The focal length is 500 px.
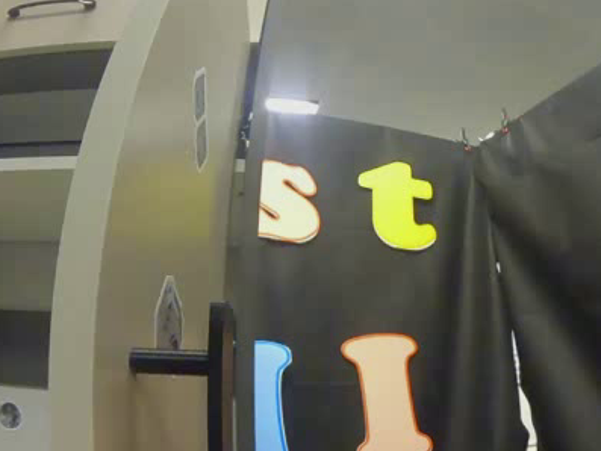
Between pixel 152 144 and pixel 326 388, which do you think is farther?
pixel 326 388

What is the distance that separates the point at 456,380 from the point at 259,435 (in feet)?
1.497

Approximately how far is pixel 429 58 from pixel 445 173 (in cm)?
68.8

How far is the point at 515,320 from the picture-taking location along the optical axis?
971 millimetres

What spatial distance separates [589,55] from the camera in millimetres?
1656

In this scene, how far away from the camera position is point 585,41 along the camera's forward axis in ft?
5.440

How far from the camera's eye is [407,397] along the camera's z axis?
886 mm

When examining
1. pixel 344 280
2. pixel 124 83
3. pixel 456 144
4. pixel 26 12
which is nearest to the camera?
pixel 124 83

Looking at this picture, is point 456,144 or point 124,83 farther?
point 456,144

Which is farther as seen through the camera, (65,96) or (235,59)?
(65,96)

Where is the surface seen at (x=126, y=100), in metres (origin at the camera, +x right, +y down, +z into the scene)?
(-0.069, -0.058, 0.178)

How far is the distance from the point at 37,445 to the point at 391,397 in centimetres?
65.7

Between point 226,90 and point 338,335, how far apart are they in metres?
0.665

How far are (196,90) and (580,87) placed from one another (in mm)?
988

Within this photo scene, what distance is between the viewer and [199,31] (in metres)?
0.268

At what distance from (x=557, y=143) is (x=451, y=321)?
0.523 meters

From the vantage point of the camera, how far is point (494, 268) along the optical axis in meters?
1.064

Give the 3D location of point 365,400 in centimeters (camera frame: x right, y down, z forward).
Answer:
(12.2, 37.7, 85.9)

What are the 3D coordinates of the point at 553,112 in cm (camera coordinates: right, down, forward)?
(57.5, -32.6, 99.7)

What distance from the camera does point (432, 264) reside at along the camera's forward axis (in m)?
1.065

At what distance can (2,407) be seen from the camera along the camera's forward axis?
0.563 meters

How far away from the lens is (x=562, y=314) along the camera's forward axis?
2.774 ft

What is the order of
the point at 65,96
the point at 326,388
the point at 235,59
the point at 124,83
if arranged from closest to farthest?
the point at 124,83 < the point at 235,59 < the point at 65,96 < the point at 326,388
